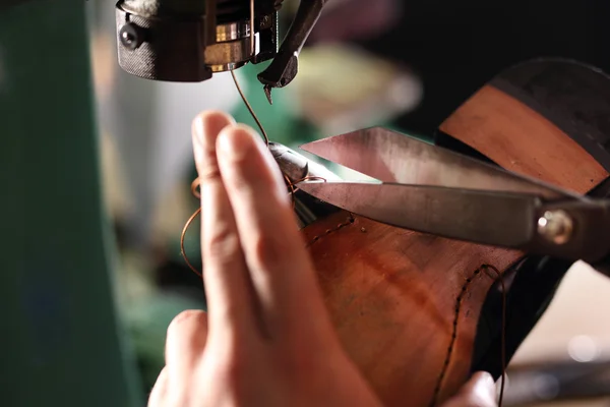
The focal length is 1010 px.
Find the depth of the scissor blade at [421, 164].
1: 93 cm
2: 31 cm
3: 162 cm
4: 54 cm
2

